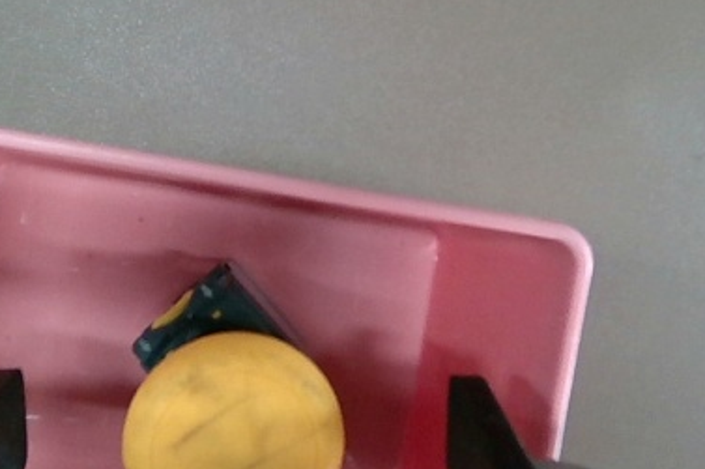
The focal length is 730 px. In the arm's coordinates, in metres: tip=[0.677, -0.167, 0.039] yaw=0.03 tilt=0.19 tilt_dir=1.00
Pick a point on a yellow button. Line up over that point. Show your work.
Yellow button: pixel (234, 426)
Spot straight below the gripper: (243, 393)
Error right in the image ~ -0.003 m
Error up in the image ~ 0.006 m (as if seen from straight overhead; perspective puts the point's pixel below the landing spot)
Image right, in the arm's axes = (cos(yaw), sin(yaw)) = (cos(0.03), sin(0.03)) = (1.000, 0.030)
Image up, in the arm's axes = (-sin(yaw), cos(yaw)) = (-0.030, 1.000)
Move = error right * image right + error up * image up = -0.003 * (1.000, 0.030) + 0.006 * (-0.030, 1.000) = (-0.003, 0.006) m
Goal = tip + move = (0.677, -0.167) + (-0.003, 0.006) = (0.674, -0.161) m
Distance to move = sqrt((-0.003)**2 + 0.006**2) = 0.007 m
Lined up to begin with (within 0.02 m)? 0.007 < 0.02, so yes
